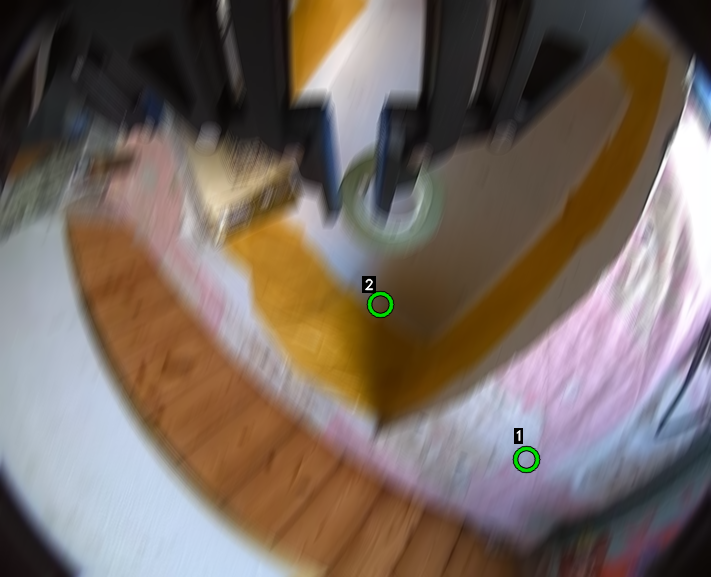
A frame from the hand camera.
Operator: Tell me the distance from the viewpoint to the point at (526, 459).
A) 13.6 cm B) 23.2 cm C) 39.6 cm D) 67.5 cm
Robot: B
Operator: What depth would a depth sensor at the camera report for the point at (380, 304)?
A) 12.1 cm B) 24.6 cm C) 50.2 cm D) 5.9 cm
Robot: B
